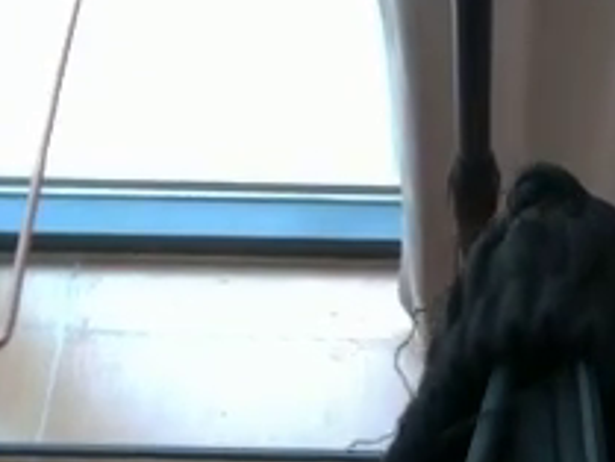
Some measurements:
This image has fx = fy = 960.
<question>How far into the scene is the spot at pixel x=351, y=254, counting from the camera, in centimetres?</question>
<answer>Looks like 145.4 cm.</answer>
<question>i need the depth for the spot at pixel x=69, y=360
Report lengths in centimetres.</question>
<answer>The depth is 140.9 cm.</answer>
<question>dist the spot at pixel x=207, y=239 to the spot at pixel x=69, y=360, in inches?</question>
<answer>About 10.1 in, straight-line.</answer>
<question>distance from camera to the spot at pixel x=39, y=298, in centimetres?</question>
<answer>Looks like 147.0 cm.</answer>
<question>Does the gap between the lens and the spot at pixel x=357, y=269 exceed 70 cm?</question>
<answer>Yes</answer>
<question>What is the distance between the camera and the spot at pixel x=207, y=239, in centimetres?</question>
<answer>It's roughly 146.9 cm from the lens.</answer>
